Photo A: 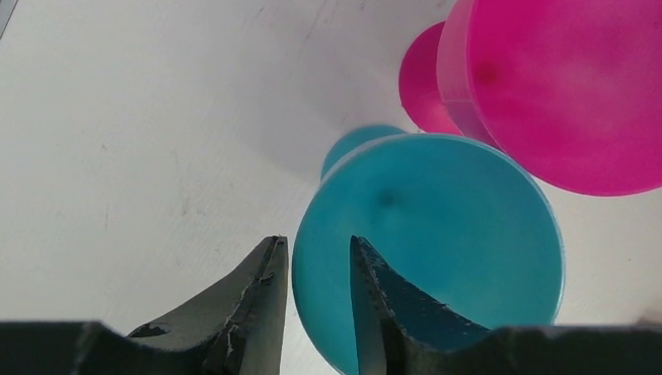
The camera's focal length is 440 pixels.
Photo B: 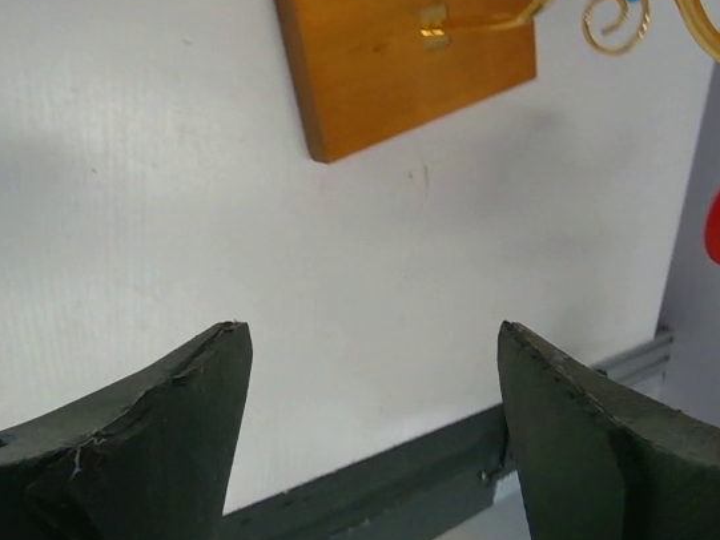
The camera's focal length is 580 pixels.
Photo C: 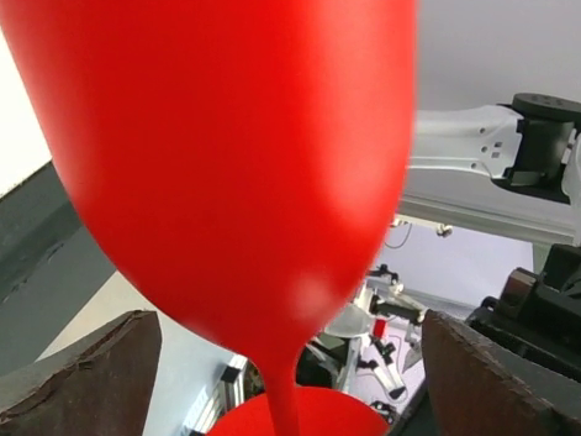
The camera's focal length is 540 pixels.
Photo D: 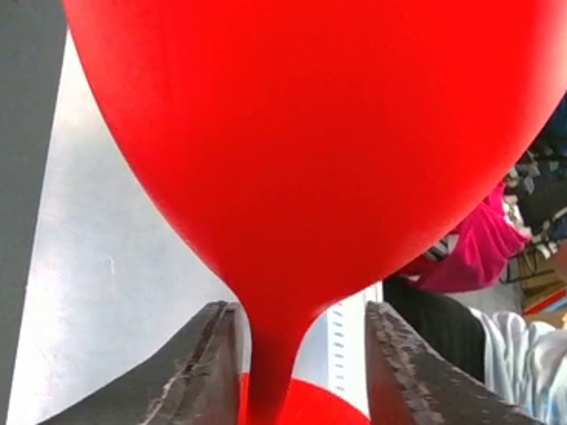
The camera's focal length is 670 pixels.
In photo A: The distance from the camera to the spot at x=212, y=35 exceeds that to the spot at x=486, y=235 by 128mm.
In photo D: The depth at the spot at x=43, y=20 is 445mm.
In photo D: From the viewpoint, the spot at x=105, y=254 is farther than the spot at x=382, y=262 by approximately 339mm.
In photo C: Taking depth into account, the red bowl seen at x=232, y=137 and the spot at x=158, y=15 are 22mm apart.
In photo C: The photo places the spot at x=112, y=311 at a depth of 488mm.
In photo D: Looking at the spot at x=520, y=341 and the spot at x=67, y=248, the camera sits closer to the spot at x=67, y=248.
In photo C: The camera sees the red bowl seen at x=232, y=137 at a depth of 91mm.
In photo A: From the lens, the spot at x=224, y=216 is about 308mm away.
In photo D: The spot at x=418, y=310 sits 1023mm from the camera.
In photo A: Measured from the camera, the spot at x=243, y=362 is 68mm away.
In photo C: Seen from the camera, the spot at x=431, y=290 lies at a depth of 2803mm.
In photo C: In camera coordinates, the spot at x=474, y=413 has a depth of 102mm.
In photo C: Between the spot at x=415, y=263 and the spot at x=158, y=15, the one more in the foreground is the spot at x=158, y=15.
